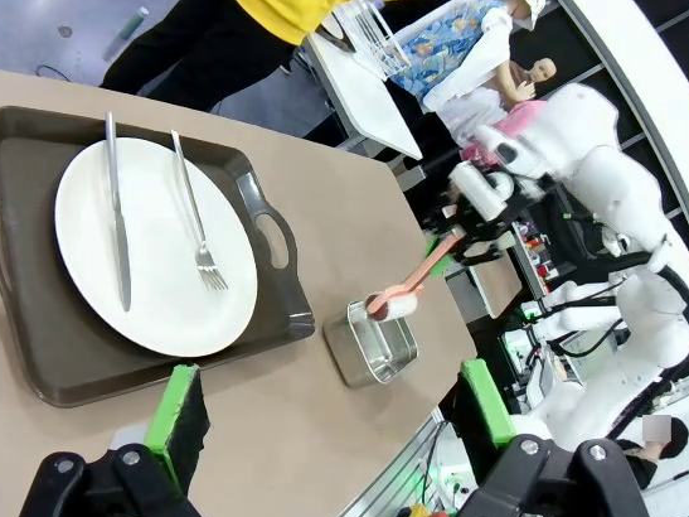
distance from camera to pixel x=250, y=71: 109.0 centimetres
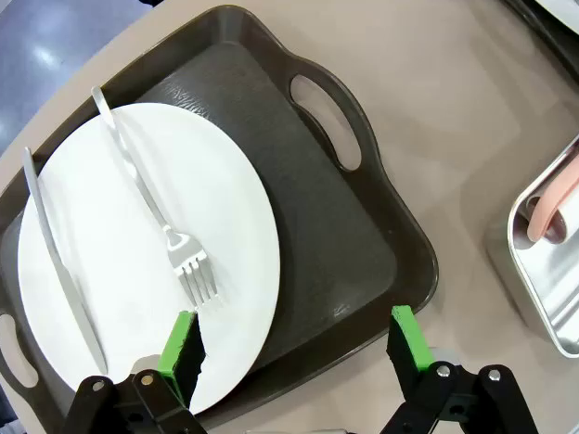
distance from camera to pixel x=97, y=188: 25.4 centimetres
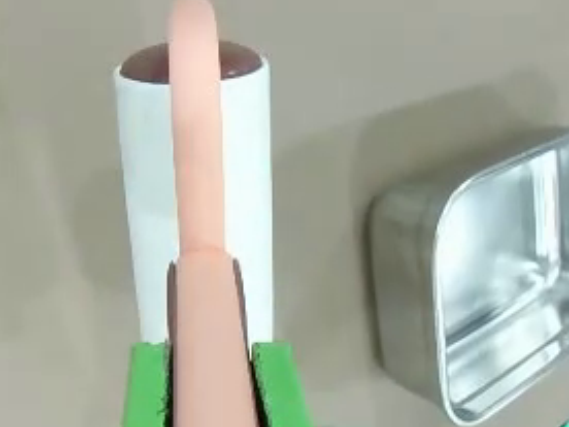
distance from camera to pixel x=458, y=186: 32.8 centimetres
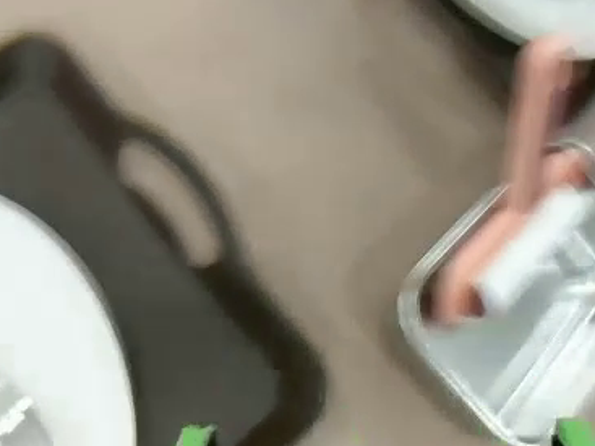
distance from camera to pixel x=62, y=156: 32.7 centimetres
